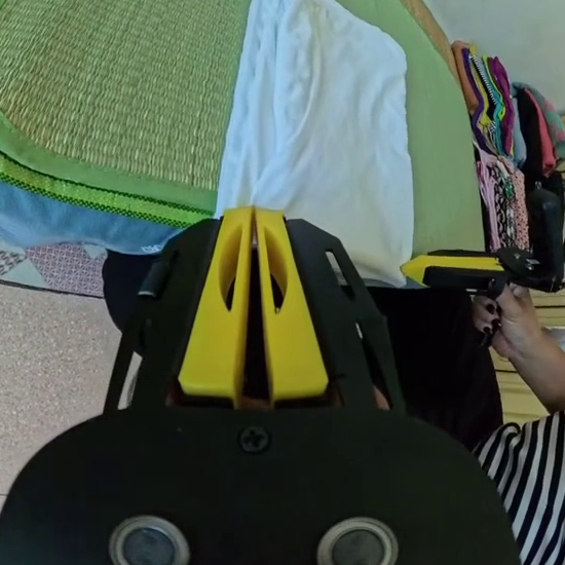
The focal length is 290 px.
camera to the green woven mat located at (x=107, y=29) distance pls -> 15.2 centimeters.
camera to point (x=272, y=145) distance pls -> 26.7 centimeters.
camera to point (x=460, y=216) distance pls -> 77.4 centimeters.
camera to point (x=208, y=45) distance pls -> 22.2 centimeters.
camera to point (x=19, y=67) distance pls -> 11.1 centimeters.
